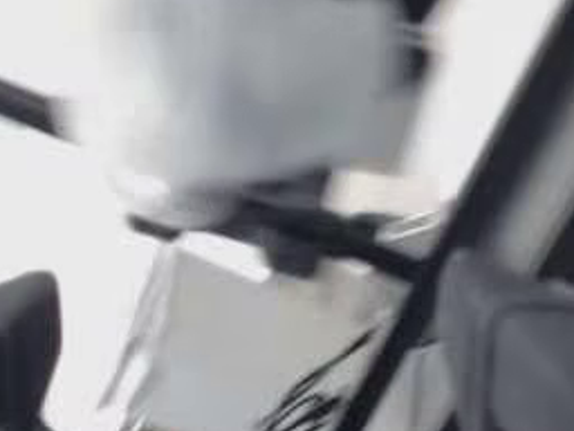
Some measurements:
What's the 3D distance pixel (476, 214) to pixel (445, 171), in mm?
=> 93
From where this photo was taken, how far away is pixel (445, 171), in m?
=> 0.895
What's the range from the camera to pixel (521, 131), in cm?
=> 78.2
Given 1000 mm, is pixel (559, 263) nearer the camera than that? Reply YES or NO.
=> YES
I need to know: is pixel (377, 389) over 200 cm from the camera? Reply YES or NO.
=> NO
